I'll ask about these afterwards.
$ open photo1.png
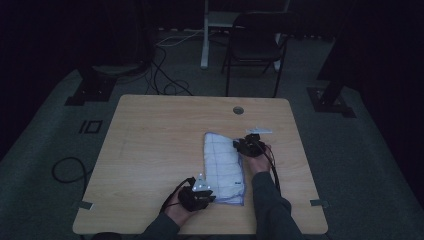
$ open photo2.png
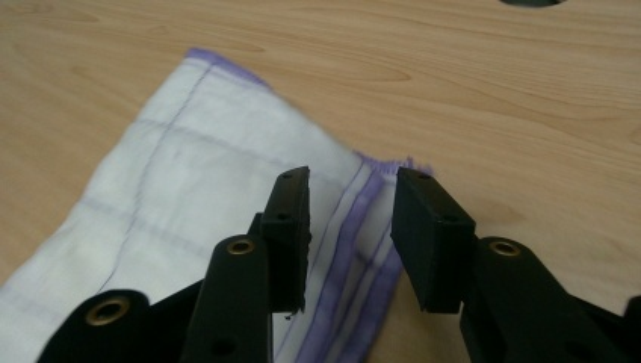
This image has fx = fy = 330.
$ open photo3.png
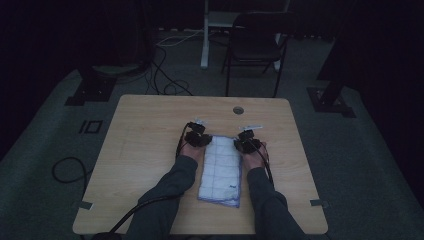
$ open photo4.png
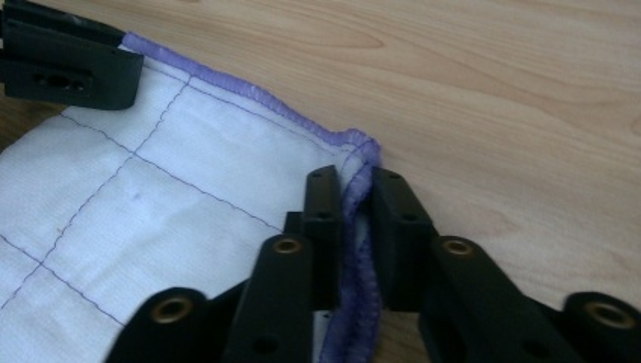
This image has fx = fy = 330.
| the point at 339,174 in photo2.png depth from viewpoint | 0.152 metres |
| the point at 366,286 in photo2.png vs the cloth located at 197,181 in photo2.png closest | the point at 366,286 in photo2.png |
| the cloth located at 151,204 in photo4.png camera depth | 0.100 metres |
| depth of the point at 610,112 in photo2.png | 0.145 metres |
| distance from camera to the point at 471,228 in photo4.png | 0.110 metres |
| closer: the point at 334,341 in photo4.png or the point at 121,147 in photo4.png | the point at 334,341 in photo4.png |
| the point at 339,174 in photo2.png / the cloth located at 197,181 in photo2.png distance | 0.072 metres |
